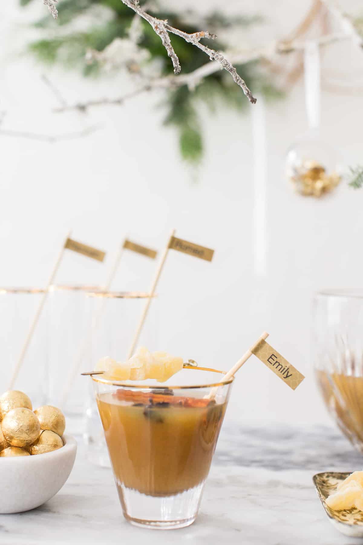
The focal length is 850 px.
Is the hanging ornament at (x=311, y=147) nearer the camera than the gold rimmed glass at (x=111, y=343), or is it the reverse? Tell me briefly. Should be the gold rimmed glass.
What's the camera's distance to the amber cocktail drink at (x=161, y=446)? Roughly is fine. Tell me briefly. 0.51m, roughly.
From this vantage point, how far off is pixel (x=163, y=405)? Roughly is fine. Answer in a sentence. I'd estimate 0.51m.
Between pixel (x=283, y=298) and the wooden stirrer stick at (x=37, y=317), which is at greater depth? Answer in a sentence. That would be pixel (x=283, y=298).
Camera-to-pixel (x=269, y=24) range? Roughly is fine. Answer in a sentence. It's 1.04m away.
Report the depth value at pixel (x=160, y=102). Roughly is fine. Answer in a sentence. I'd estimate 1.05m.
